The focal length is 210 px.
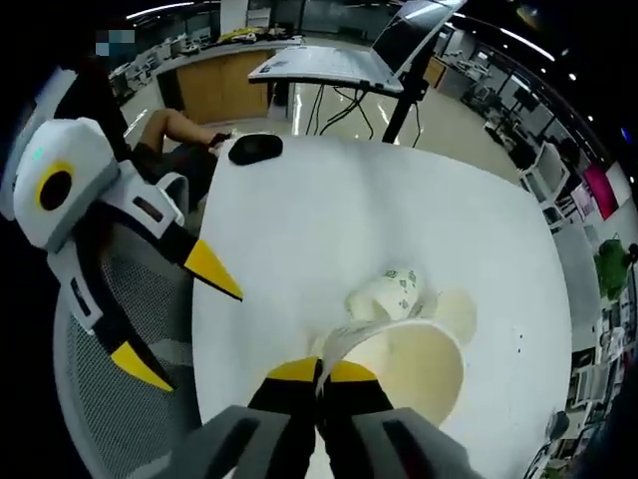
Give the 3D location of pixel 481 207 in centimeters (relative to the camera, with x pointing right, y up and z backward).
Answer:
(39.9, 12.2, -39.2)

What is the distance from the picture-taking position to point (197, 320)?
0.228 metres

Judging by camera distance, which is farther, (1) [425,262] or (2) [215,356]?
(1) [425,262]

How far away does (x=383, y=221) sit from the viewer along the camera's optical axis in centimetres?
32.2

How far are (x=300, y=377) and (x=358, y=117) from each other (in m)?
2.017

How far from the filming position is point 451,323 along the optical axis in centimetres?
18.9

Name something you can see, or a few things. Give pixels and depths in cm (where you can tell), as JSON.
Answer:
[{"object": "laptop stand", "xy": [349, 60]}, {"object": "black mouse", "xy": [255, 148], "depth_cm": 32.1}]

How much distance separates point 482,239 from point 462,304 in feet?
0.853

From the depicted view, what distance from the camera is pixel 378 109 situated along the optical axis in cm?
177.6

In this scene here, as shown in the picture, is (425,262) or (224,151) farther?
(224,151)

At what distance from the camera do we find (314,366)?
10.0 centimetres

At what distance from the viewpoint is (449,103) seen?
237.2 cm

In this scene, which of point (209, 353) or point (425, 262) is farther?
point (425, 262)

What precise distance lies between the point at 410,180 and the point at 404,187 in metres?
0.031

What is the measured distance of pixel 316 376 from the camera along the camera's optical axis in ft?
0.296

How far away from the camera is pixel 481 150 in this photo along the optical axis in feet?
6.078

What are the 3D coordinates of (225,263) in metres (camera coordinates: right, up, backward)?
(-0.126, -0.010, -0.262)

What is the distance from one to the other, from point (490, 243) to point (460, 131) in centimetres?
267.2
